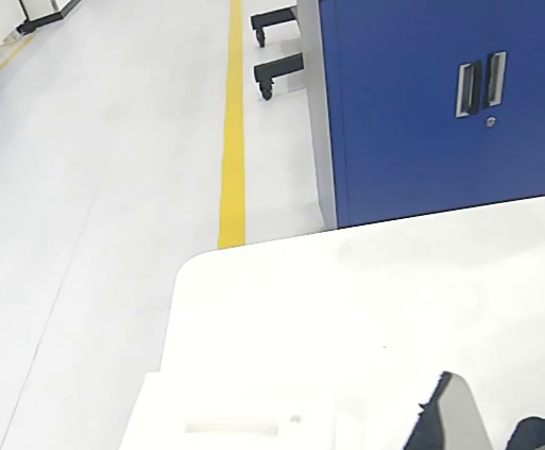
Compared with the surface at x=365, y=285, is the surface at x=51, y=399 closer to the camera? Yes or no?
No
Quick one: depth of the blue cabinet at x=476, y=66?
1.22 m
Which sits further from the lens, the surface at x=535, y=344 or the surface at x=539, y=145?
The surface at x=539, y=145
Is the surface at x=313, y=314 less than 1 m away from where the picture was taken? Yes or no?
Yes
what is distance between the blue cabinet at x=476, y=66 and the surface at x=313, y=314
0.80 m
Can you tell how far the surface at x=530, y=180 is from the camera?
1.40 m
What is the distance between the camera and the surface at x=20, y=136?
3.28 m
